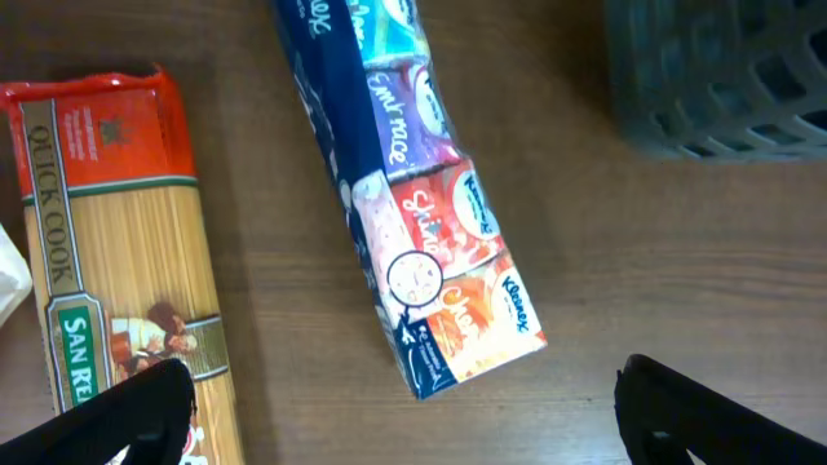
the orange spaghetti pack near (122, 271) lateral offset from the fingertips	Left: 14.8 centimeters.
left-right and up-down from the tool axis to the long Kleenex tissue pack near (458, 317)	Right: 2.2 centimeters, down: 5.4 centimeters.
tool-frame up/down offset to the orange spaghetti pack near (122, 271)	Down: 3.8 centimeters.
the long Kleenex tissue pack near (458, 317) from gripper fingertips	11.1 centimeters.
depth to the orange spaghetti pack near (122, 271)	21.1 centimeters.
